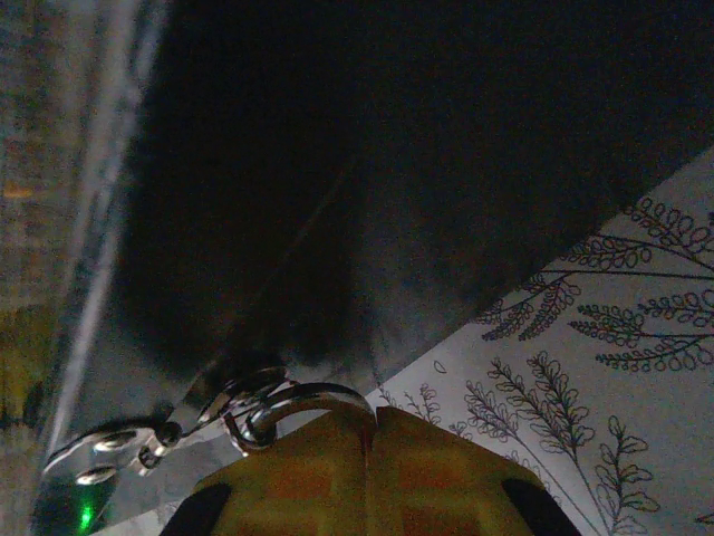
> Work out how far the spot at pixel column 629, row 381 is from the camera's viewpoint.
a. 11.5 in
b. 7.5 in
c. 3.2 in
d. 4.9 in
c
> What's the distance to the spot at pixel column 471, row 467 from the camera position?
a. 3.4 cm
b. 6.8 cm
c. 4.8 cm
b
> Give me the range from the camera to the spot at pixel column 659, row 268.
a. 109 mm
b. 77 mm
b
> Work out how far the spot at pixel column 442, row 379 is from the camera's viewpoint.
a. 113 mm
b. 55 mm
a
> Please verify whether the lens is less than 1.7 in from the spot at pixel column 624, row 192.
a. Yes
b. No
b
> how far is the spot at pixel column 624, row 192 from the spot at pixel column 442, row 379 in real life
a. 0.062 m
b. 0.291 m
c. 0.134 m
a
